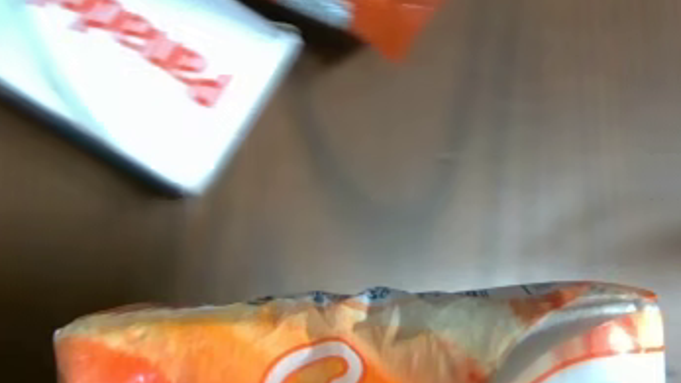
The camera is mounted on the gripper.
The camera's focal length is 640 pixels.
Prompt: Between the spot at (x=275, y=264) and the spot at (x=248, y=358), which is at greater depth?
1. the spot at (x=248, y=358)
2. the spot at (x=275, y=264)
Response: 2

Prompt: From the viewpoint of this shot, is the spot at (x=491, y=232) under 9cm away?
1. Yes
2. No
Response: 2

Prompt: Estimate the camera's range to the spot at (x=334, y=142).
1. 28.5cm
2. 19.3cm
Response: 2

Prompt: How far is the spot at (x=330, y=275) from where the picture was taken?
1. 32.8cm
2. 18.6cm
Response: 2

